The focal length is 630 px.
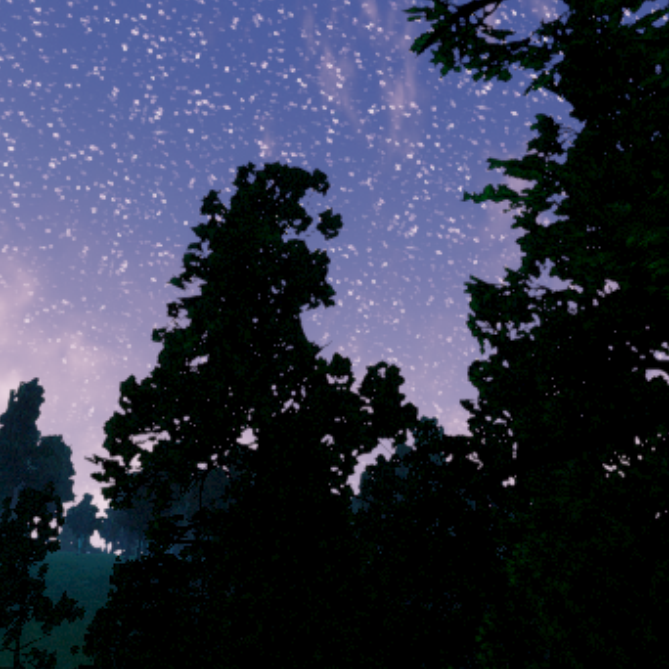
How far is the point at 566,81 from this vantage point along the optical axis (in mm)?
19737

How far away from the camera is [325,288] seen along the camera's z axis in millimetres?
46716

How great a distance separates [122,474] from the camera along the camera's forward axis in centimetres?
3542

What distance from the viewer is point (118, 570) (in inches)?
2315

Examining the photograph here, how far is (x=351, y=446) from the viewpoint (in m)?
37.2

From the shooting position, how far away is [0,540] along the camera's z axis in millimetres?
61021

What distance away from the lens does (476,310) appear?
13730mm

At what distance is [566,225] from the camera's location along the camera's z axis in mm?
18636
